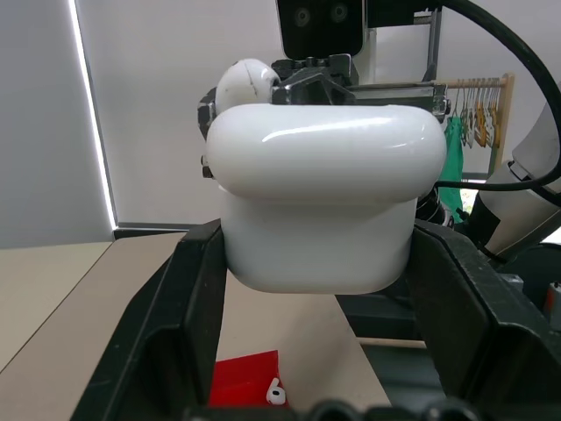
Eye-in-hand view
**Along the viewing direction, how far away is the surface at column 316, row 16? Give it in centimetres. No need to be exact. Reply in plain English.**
The surface at column 316, row 16 lies at roughly 16 cm from the camera.

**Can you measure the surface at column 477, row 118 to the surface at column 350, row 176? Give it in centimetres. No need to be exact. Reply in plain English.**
The Euclidean distance from the surface at column 477, row 118 to the surface at column 350, row 176 measures 120 cm.

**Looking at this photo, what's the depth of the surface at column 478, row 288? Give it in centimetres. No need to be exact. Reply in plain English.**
The camera's distance to the surface at column 478, row 288 comes out to 6 cm.

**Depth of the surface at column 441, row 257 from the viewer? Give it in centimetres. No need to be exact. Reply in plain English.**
Along the camera's viewing axis, the surface at column 441, row 257 is 7 cm out.

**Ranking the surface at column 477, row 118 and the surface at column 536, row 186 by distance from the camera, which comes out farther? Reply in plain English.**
Comparing the surface at column 536, row 186 and the surface at column 477, row 118, the more distant object is the surface at column 477, row 118.

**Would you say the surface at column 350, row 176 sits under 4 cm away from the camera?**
No

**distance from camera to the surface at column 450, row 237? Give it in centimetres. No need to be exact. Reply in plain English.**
The surface at column 450, row 237 appears at a camera distance of 8 cm.

